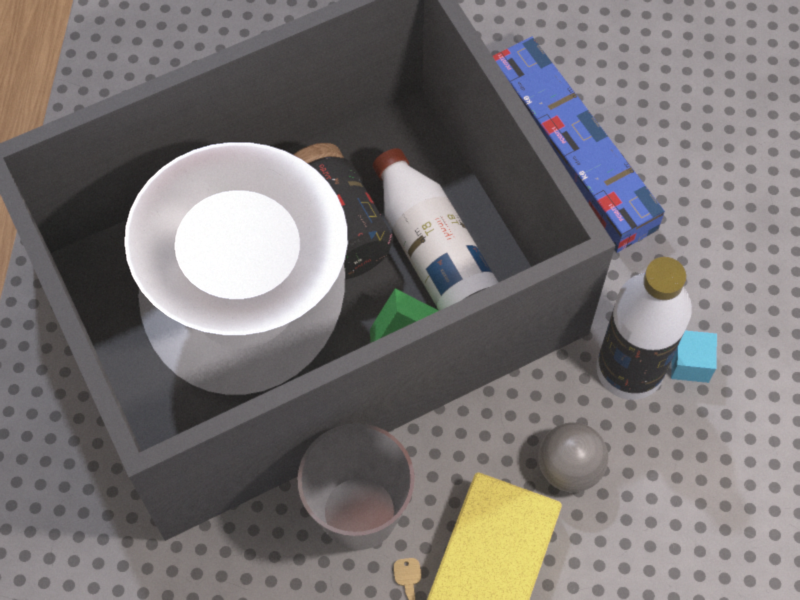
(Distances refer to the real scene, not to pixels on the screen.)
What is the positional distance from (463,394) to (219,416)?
0.261 metres

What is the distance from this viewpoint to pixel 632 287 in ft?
3.613

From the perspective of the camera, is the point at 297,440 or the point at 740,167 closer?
the point at 297,440

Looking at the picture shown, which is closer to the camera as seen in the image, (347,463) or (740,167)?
(347,463)

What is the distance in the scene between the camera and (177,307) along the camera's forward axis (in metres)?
1.110

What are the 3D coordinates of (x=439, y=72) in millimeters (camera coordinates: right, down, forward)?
(35, -202, 1272)

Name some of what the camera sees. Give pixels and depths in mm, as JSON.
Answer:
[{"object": "bottle", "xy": [645, 330], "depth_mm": 1100}, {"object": "ball", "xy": [573, 457], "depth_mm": 1142}]

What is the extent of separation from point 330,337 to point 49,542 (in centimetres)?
28.9

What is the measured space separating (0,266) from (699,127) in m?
1.357

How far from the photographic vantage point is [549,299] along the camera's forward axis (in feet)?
3.684

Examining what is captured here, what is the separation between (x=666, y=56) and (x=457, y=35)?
278 millimetres

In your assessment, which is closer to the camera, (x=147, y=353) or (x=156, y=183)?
(x=156, y=183)

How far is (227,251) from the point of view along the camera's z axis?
1.148 m

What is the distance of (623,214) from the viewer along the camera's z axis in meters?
1.253

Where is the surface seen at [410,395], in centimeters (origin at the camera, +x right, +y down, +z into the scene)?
(0.8, 7.7, 115.7)

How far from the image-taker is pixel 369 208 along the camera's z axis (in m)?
1.229

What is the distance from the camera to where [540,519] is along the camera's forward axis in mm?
1145

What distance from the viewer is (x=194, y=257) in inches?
45.02
